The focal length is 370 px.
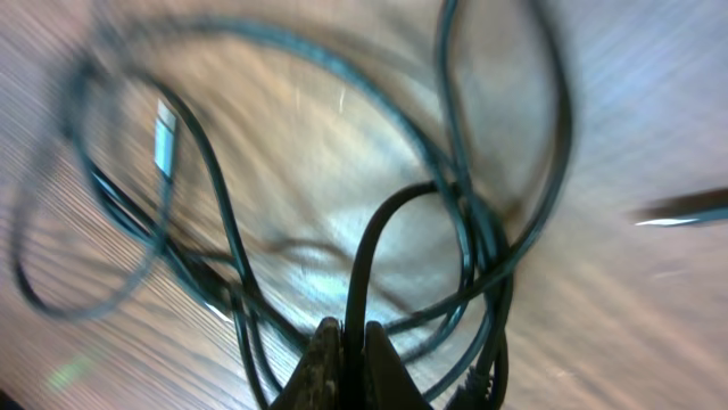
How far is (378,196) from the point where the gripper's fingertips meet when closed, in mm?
72

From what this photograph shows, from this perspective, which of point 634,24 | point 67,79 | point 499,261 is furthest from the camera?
point 67,79

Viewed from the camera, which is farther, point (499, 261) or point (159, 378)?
point (159, 378)

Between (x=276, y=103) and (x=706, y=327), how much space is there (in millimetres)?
185

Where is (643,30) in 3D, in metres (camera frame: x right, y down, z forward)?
(0.088, -0.054, 0.114)

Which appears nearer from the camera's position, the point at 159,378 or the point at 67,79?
the point at 67,79

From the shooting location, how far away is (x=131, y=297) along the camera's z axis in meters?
0.224

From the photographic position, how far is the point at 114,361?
0.816 ft

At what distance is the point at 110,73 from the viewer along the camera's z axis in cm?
18.0

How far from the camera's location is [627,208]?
0.129m

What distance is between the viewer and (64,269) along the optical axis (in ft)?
0.776

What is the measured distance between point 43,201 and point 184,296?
0.109 m

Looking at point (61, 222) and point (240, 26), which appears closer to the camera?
point (240, 26)

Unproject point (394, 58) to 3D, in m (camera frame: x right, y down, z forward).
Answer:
(0.013, -0.054, 0.139)

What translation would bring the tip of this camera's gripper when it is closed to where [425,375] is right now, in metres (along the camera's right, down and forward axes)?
(0.031, 0.047, 0.080)

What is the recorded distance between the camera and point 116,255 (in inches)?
8.56

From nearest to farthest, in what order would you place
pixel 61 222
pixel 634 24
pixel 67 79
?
pixel 634 24
pixel 67 79
pixel 61 222

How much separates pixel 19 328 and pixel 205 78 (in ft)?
0.853

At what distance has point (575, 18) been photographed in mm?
118

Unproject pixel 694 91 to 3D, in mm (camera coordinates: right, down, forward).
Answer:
(104, -35, 114)

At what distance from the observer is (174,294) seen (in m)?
0.211

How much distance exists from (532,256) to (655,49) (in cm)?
7.9

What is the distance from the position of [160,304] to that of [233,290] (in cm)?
5.7

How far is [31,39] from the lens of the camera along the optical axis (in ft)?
0.622

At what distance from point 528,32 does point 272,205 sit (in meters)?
0.125

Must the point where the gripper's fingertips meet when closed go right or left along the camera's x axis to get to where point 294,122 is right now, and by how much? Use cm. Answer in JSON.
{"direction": "left", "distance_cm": 2.8}

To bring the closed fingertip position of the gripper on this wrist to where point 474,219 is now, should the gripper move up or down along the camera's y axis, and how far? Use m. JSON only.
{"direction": "up", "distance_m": 0.029}
